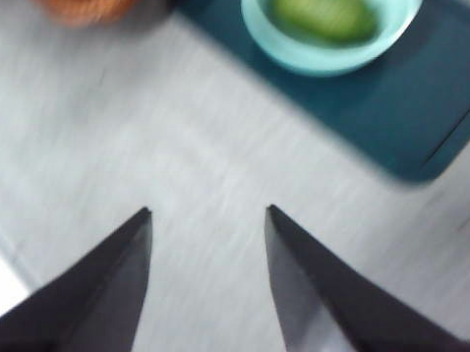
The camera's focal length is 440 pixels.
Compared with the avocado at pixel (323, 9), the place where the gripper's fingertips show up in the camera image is lower.
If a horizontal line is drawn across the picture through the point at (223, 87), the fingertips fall below it.
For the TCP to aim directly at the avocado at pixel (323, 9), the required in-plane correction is 86mm to the right and 26mm up.
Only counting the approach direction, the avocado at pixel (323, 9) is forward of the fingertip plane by 227mm.
